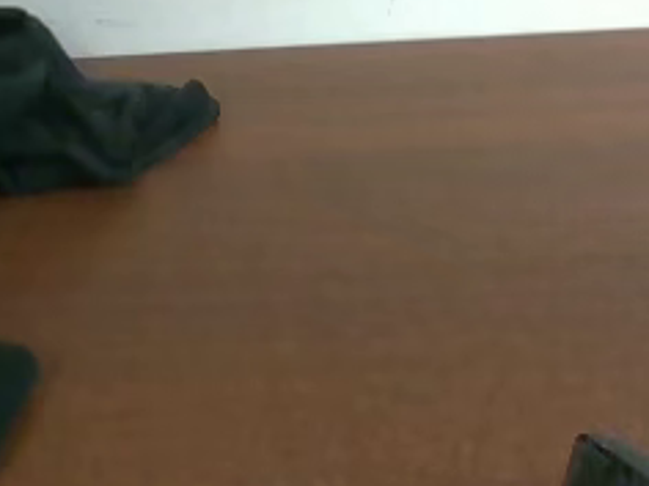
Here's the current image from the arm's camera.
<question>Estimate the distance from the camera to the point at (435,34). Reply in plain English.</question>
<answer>It's about 24.8 inches away.</answer>
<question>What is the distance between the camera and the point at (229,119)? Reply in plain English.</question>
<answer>It's about 20.6 inches away.</answer>
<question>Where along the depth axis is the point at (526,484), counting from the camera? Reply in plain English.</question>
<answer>The camera is 12.5 inches from the point at (526,484).</answer>
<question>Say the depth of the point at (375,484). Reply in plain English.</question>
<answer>The camera is 12.3 inches from the point at (375,484).</answer>
